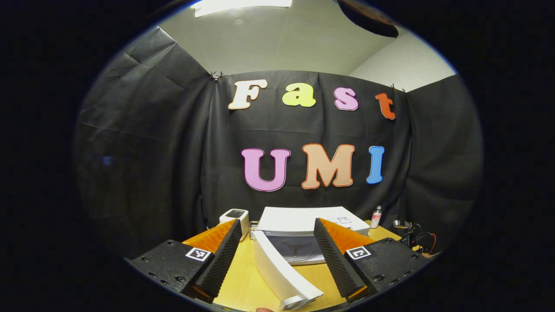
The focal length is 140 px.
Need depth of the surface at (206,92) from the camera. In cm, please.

91 cm

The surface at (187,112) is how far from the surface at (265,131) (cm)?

55 cm

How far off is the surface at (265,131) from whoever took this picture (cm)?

89 cm

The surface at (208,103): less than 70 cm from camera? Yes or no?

no

